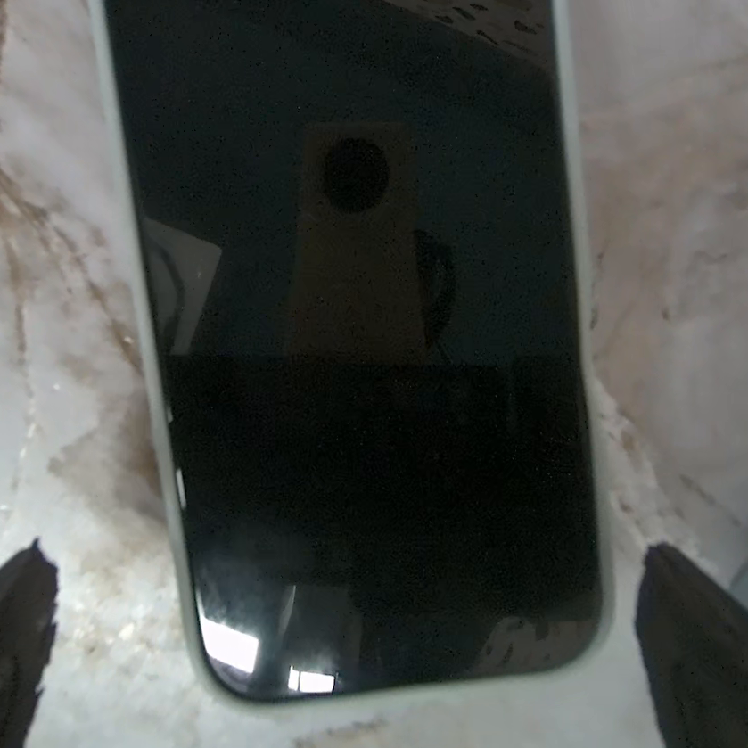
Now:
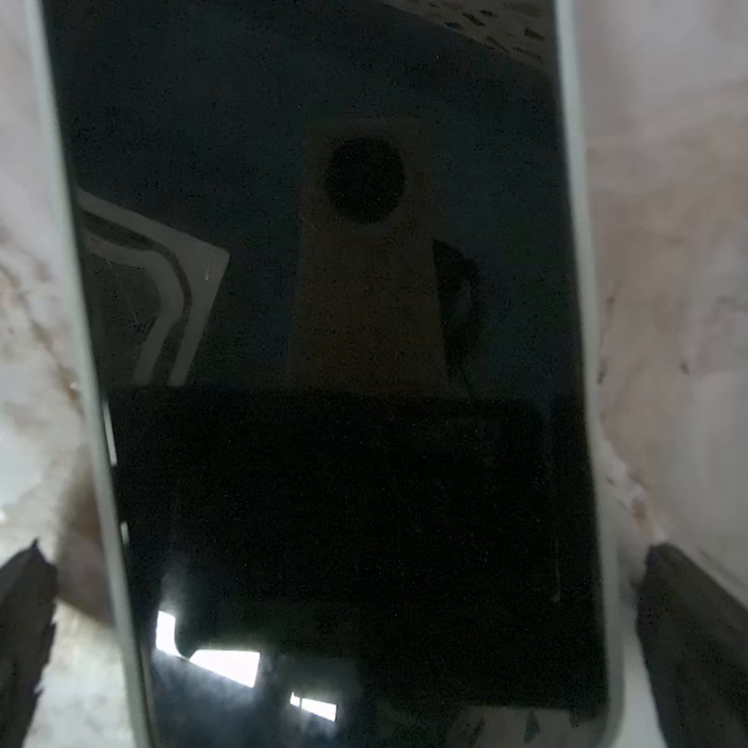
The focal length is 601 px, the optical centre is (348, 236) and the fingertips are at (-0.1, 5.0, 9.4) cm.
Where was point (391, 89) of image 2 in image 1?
[386, 81]
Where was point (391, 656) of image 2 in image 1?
[382, 581]
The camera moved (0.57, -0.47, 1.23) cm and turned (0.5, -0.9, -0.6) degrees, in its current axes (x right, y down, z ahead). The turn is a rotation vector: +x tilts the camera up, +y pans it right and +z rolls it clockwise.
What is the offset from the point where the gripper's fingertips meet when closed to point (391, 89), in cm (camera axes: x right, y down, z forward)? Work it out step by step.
Match in image 1: (386, 81)
Lens distortion: small
With the camera's turn undone = (386, 81) rotated by (-0.5, 0.9, 0.6) degrees = (397, 87)
Disparity in x = 397 - 391 = 6 px, too small to triangulate
Depth by eye: about 8.4 cm
Right of the camera = (x - centre x) * depth / focal length = (391 - 348) * 8.4 / 601 = 0.6 cm
Down from the camera = (y - centre y) * depth / focal length = (89 - 236) * 8.4 / 601 = -2.1 cm
From the fingertips = (right, down, depth) - fingertips = (0.6, -2.1, 8.4) - (-0.1, 5.0, 9.4) = (0.7, -7.1, -1.0) cm
Would closing now pinch that exact spot? no
